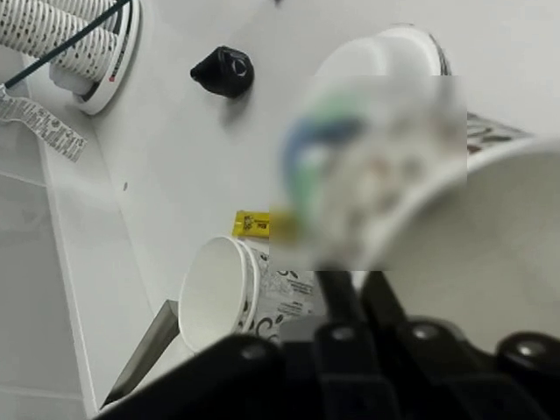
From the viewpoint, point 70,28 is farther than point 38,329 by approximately 376 mm.
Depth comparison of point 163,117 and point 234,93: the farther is point 163,117.
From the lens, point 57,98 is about 1238 mm away.
